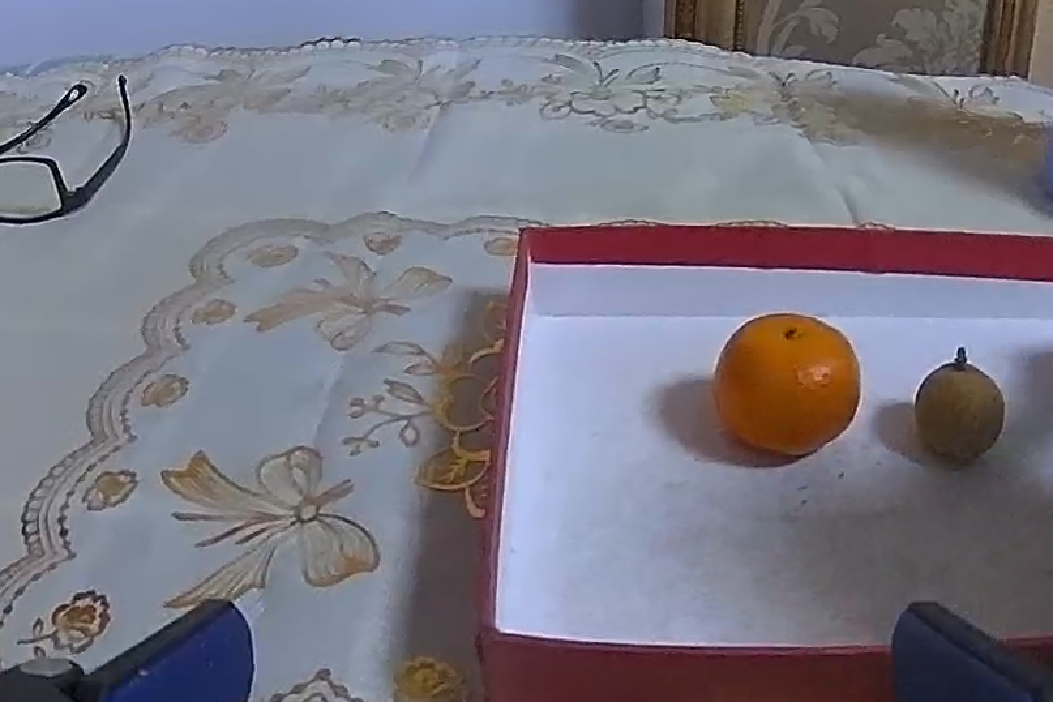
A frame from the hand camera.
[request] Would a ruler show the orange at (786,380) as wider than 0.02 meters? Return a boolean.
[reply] True
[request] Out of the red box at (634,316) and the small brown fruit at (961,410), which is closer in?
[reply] That would be the small brown fruit.
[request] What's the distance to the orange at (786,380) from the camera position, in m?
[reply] It's about 0.274 meters away.
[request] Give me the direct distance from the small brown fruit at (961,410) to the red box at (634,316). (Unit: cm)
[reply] That's roughly 12.8 centimeters.
